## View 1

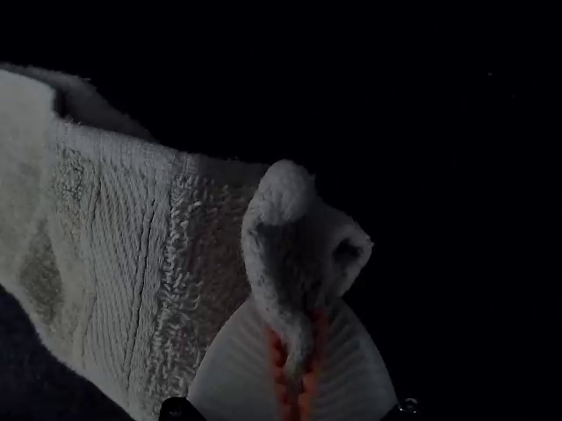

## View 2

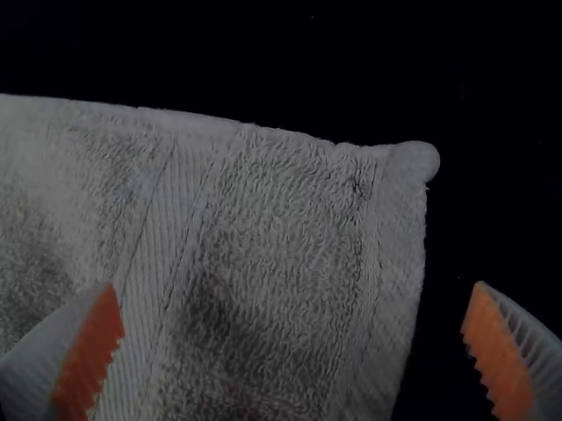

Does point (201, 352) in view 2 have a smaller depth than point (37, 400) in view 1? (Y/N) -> Y
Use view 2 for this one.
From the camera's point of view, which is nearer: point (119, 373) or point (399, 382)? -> Point (399, 382)
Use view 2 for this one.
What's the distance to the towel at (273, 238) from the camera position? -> Roughly 13.0 centimeters
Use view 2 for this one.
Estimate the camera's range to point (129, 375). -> Roughly 13.0 centimeters
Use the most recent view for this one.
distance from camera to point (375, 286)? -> Roughly 11.9 centimeters
